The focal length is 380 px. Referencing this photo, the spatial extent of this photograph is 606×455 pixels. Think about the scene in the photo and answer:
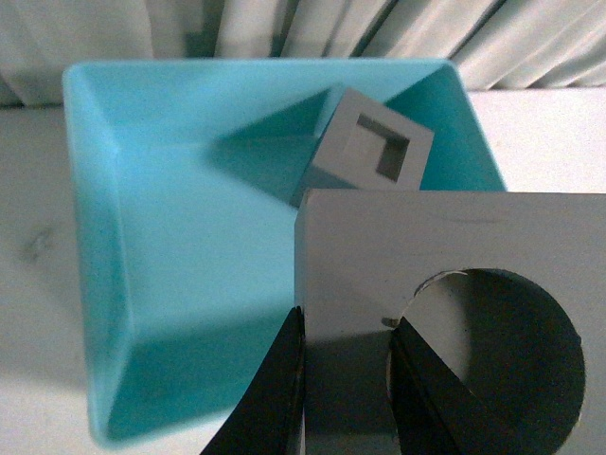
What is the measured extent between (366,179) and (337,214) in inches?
8.16

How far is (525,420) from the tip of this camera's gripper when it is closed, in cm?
6.0

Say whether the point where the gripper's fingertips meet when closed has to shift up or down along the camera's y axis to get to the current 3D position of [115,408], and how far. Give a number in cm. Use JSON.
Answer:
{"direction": "down", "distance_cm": 8.0}

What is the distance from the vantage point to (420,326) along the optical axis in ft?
0.35

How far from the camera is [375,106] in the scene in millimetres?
324

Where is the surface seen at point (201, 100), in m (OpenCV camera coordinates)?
(-0.081, -0.106, 0.302)

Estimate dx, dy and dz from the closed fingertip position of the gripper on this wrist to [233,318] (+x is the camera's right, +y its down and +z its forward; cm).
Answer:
(-6.5, 4.8, 20.6)

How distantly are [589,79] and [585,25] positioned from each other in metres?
0.17

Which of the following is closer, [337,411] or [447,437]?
[447,437]

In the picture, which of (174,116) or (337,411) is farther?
(174,116)

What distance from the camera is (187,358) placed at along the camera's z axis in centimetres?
28.6

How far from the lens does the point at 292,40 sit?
1.058ft

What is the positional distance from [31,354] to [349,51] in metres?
0.36

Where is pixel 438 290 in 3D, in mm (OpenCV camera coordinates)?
(39, 17, 109)

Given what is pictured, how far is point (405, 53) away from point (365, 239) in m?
0.33

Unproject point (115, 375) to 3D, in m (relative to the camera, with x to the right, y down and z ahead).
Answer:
(-0.115, 0.088, 0.232)

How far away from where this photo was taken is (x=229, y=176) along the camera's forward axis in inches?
13.84

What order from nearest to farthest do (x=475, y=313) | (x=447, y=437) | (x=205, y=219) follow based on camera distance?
(x=447, y=437) → (x=475, y=313) → (x=205, y=219)

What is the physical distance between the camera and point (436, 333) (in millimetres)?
107

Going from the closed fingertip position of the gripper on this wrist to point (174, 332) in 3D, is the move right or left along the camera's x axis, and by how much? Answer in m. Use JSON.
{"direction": "left", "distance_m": 0.108}

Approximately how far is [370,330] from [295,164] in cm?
29.9

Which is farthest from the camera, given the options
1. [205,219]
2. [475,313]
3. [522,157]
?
[522,157]

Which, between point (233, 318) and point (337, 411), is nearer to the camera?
point (337, 411)

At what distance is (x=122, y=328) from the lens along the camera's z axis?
26.9cm

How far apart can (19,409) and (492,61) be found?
0.54m

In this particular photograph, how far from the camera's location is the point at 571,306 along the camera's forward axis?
95 mm

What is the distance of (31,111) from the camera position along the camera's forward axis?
1.070ft
